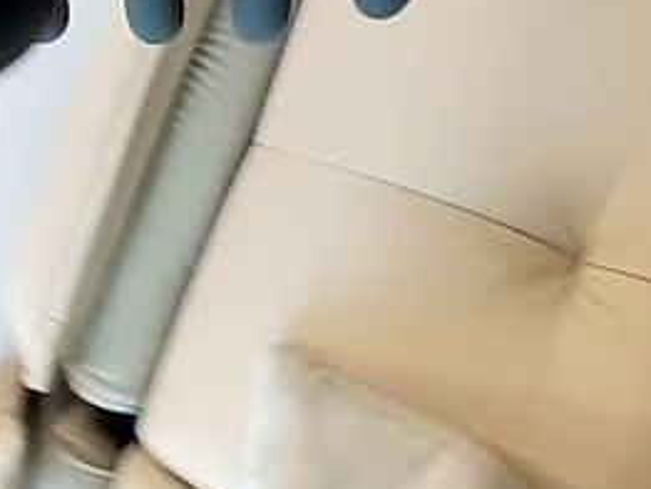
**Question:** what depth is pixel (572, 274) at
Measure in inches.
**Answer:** 17.8

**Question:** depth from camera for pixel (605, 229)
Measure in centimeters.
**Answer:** 45.2

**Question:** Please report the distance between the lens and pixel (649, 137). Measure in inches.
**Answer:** 17.8

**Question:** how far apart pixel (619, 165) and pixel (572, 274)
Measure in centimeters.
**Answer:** 6.1

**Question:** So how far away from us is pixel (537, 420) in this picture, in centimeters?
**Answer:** 44.6

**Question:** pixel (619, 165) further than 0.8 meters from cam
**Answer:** no

